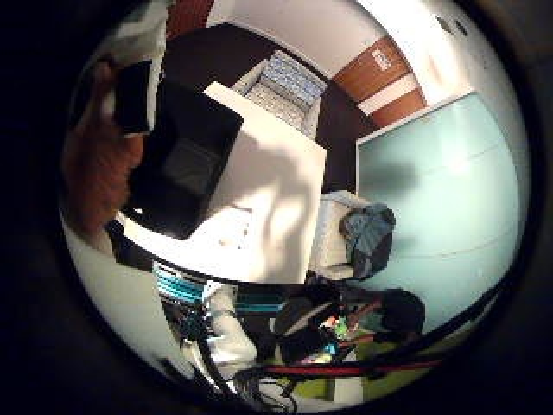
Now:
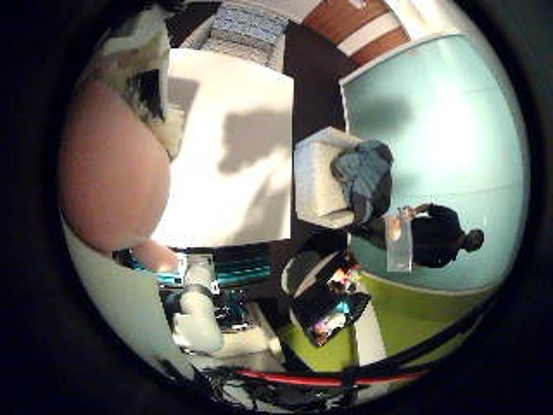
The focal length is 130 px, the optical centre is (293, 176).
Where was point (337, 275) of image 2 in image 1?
[329, 322]
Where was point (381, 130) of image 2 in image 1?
[387, 193]
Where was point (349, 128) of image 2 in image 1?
[359, 189]
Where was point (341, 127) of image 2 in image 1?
[352, 187]
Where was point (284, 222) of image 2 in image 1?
[301, 268]
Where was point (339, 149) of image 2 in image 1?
[349, 209]
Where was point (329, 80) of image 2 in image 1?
[347, 138]
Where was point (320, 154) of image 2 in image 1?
[332, 212]
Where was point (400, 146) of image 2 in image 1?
[402, 209]
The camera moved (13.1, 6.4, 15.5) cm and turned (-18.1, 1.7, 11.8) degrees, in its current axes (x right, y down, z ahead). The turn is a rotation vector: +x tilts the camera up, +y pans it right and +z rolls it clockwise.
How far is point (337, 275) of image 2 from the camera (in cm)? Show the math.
Match in image 1: (329, 322)
Lens distortion: too large to triangulate
Estimated depth ~ 83.5 cm
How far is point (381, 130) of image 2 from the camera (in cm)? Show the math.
Match in image 1: (387, 193)
Lens distortion: too large to triangulate
Estimated depth ~ 166.0 cm
